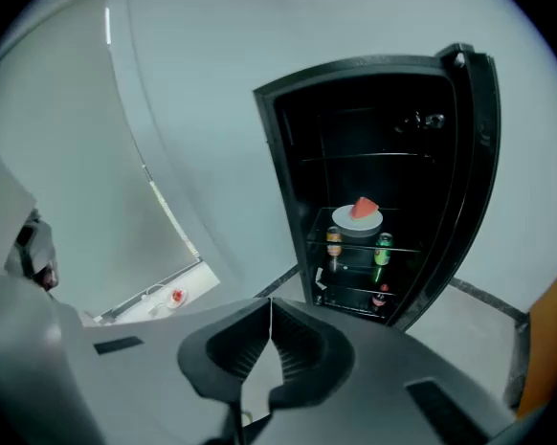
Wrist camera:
[request] Which lies at a shorter distance from the camera: the point at (151, 238) or the point at (341, 132)?
[reply] That would be the point at (341, 132).
[request] Range to the point at (385, 200) (centimetres)?
[reply] The depth is 44.4 centimetres.
[request] Tell me the distance between the camera and the green can near (383, 254). Measure in centimetres.
[reply] Maybe 46.3 centimetres.
